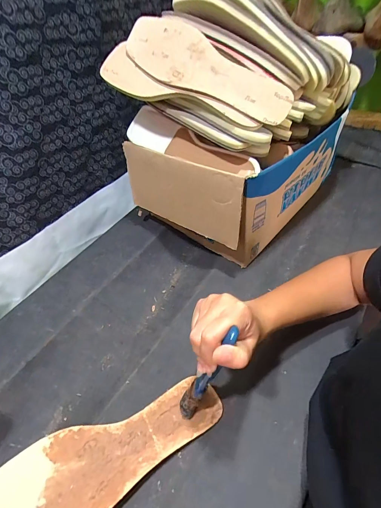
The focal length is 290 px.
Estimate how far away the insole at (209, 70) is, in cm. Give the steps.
Opposite edges: (131, 30), (289, 110)
Actual size ~ 24.0 cm
Apparent size = sqrt((289 - 131)**2 + (110 - 30)**2) = 177 px
Distance = focal length * actual size / apparent size = 290 * 24.0 / 177 = 39.3 cm
